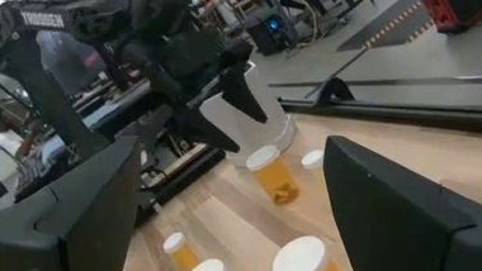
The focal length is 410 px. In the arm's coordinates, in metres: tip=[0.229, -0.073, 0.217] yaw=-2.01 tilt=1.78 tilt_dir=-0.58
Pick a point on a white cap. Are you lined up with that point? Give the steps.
White cap: pixel (302, 260)
Where the gripper would land, going straight down: below the image
Offset right in the image ≈ -0.016 m
Offset up in the image ≈ 0.189 m
Image right, in the arm's axes = (cos(yaw), sin(yaw)) = (cos(-2.01), sin(-2.01)) = (-0.425, -0.905)
Image up, in the arm's axes = (-sin(yaw), cos(yaw)) = (0.905, -0.425)
Move = offset right * image right + offset up * image up = -0.016 * (-0.425, -0.905) + 0.189 * (0.905, -0.425) = (0.178, -0.066) m
New position = tip + move = (0.229, -0.073) + (0.178, -0.066) = (0.407, -0.139) m
Distance to move = sqrt(0.178^2 + (-0.066)^2) = 0.190 m
Lined up (within 0.02 m)? 0.190 >= 0.02, so no
